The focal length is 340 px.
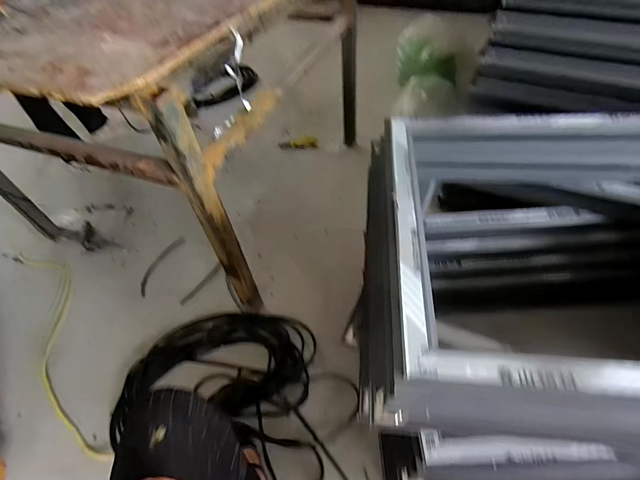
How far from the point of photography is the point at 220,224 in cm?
79.7

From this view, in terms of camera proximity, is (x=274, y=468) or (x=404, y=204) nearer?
(x=404, y=204)

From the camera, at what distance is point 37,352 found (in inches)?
40.46

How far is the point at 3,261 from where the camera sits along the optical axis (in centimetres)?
126.6

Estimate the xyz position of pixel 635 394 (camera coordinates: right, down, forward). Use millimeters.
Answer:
(296, 145, 320)

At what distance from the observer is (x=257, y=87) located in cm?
210.2

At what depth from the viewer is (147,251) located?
1231 millimetres

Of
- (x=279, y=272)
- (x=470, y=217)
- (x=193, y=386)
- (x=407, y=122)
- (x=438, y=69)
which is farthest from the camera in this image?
(x=438, y=69)

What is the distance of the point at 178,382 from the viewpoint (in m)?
0.967

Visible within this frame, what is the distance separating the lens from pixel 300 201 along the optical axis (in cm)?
143.9

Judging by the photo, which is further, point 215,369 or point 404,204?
point 215,369

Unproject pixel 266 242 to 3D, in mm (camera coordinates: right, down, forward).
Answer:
(-200, 11, 1280)

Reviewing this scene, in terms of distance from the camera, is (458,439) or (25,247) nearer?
(458,439)

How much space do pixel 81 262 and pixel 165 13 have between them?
3.009 feet

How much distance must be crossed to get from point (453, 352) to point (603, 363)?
137mm

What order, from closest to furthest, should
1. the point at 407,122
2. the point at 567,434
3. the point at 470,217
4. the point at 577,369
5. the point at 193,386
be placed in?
the point at 577,369 < the point at 567,434 < the point at 407,122 < the point at 470,217 < the point at 193,386

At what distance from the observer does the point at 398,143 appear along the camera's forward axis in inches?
23.10

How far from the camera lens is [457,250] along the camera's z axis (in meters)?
0.842

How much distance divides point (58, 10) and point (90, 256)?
79.5cm

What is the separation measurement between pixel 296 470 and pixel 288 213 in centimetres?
87.9

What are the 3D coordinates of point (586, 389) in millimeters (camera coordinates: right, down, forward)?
(253, 142, 323)

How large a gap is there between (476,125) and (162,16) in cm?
73.3

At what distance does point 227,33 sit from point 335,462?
38.59 inches
